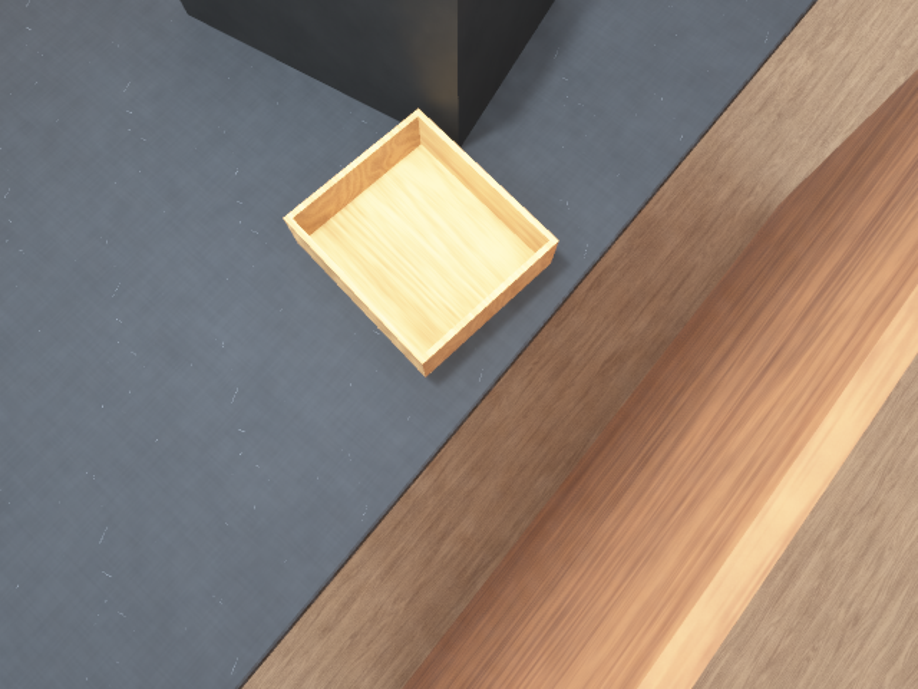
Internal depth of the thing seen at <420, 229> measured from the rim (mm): 44
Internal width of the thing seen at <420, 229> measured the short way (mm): 144
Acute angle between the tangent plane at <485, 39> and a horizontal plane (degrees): 90
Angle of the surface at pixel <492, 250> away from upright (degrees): 90
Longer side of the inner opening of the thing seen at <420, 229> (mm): 163
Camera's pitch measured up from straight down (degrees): 15
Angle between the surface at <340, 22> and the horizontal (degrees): 90
